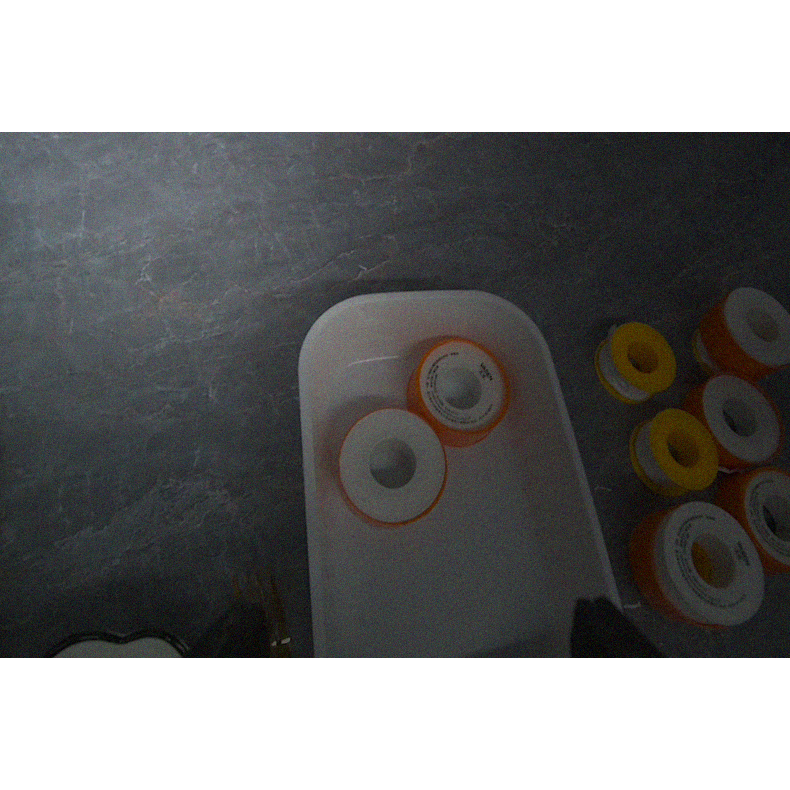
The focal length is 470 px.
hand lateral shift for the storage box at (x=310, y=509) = Left by 57mm
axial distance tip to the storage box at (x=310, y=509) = 123mm
